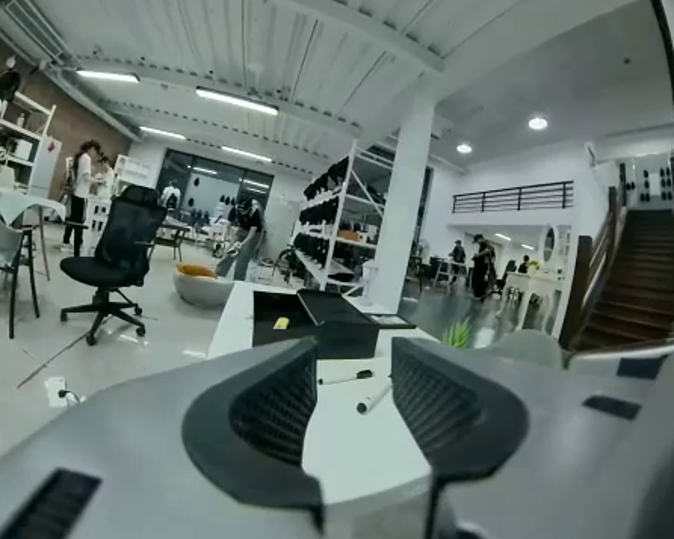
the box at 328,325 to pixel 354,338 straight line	0.07 m
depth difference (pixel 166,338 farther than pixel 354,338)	1.14 m
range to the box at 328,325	0.46 m
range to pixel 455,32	1.14 m
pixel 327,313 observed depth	0.55 m
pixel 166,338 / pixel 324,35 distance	3.11 m
